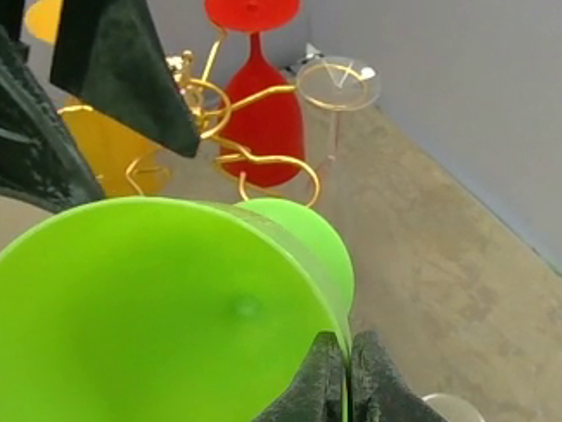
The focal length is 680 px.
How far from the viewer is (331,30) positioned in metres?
0.98

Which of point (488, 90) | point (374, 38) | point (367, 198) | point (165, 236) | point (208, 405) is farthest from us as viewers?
point (374, 38)

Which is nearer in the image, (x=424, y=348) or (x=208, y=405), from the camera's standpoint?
(x=208, y=405)

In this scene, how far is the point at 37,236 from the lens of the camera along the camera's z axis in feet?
0.46

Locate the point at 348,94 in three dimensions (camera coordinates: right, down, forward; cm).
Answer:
(4.8, -8.1, 48.4)

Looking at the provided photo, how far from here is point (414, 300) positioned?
2.404 ft

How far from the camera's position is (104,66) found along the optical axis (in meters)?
0.32

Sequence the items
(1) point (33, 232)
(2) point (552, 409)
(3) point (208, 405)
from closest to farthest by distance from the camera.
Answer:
(1) point (33, 232) → (3) point (208, 405) → (2) point (552, 409)

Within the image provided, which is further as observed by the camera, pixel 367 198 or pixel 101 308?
pixel 367 198

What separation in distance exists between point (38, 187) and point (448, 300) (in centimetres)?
56.4

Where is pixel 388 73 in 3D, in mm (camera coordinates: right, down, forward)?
(144, -181, 907)

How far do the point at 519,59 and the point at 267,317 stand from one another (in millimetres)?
610

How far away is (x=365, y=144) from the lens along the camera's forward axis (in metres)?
0.89

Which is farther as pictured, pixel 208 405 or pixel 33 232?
pixel 208 405

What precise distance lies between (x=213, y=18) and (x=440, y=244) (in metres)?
0.39

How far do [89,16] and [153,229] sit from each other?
0.18 meters

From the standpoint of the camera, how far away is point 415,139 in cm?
90.0

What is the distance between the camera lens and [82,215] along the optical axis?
141mm

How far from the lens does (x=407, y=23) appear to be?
2.750 ft

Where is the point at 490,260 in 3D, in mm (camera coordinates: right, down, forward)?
(244, 57, 770)

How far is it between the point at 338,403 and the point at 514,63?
2.247ft

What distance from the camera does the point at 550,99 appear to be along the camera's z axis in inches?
27.20

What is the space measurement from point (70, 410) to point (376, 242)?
64.3 centimetres
